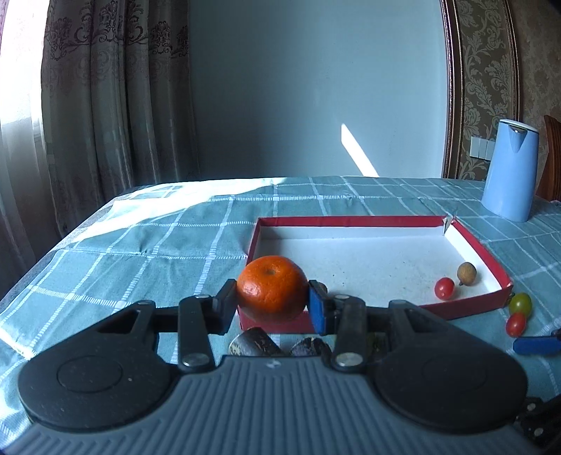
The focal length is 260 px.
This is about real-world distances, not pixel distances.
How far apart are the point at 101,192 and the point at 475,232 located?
1065mm

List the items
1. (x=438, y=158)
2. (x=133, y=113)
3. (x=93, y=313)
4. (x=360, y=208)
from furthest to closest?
(x=438, y=158) → (x=133, y=113) → (x=360, y=208) → (x=93, y=313)

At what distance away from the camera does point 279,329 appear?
0.223 m

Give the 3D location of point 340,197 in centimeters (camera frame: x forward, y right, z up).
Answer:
(53.1, 14.0, 5.1)

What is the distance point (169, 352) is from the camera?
0.204 m

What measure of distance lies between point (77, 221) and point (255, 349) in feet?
2.897

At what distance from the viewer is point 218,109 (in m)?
1.201

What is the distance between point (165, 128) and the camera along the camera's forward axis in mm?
1093

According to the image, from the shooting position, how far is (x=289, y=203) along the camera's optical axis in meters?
0.516

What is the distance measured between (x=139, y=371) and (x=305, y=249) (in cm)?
31.8

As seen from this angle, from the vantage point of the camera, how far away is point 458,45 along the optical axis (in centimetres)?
68.9

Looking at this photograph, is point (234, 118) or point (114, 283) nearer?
point (114, 283)

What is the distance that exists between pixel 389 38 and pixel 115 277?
4.170 feet

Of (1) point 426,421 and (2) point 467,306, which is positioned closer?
(1) point 426,421

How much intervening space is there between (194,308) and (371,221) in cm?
33.8

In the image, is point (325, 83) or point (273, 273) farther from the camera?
point (325, 83)

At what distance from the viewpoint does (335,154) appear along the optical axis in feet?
3.789

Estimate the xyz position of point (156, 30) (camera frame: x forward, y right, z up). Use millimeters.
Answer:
(866, -535, 874)

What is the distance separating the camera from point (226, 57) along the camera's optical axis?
1.082 meters

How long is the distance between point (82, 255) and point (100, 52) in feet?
2.318

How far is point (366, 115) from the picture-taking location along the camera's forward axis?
1.040 metres

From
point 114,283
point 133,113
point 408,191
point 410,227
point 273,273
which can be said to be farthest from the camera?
point 133,113

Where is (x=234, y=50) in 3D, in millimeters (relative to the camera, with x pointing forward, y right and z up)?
(1061, -191, 832)
